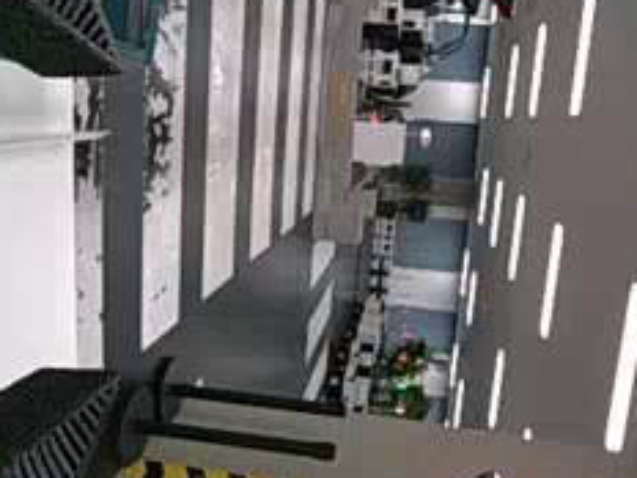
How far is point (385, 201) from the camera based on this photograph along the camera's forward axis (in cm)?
1405.7

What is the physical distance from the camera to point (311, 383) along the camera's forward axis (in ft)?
25.867

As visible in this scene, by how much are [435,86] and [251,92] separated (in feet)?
34.252

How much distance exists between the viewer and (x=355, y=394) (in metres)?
9.281

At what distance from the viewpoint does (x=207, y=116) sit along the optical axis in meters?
3.092

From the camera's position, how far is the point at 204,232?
325.8 centimetres

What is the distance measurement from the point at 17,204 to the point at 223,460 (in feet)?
7.765

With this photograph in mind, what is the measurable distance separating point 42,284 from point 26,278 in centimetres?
2.8

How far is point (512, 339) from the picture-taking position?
802.3cm

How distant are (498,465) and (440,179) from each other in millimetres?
11409

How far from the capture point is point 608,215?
4763mm

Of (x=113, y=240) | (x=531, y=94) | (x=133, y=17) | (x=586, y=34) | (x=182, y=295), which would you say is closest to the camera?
(x=133, y=17)

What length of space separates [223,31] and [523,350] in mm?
5720

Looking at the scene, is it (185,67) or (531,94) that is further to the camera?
(531,94)

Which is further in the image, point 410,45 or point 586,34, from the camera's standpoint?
point 410,45

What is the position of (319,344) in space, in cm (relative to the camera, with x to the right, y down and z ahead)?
(2.3, 145.7, 829.0)

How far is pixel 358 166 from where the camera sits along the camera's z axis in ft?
30.399

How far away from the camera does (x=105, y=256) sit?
2.228 m

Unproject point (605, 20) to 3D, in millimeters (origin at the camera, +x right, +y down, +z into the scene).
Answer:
(2607, -1989, 5279)

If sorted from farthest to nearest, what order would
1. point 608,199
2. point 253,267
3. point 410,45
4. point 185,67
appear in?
point 410,45 → point 608,199 → point 253,267 → point 185,67

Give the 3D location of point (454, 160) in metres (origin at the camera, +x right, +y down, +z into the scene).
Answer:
(3.143, -1.819, 13.679)

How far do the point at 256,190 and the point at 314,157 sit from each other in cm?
220.0

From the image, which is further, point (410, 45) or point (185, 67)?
point (410, 45)
